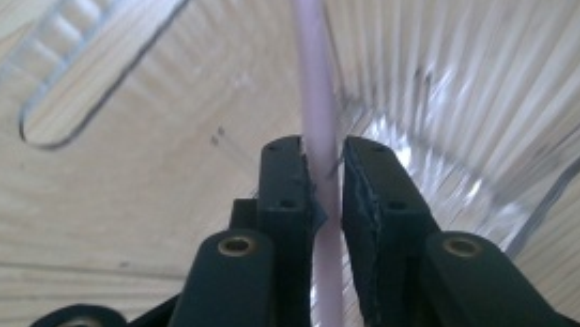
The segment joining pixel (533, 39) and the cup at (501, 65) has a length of 16 millimetres.
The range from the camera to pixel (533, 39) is 183 millimetres.
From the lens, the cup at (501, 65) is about 182 millimetres away.
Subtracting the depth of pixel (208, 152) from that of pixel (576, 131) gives -32 millimetres.
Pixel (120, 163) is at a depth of 209 millimetres.
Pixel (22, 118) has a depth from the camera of 231 millimetres.
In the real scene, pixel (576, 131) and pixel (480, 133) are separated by 33 millimetres, point to point.
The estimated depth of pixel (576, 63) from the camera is 176 millimetres.
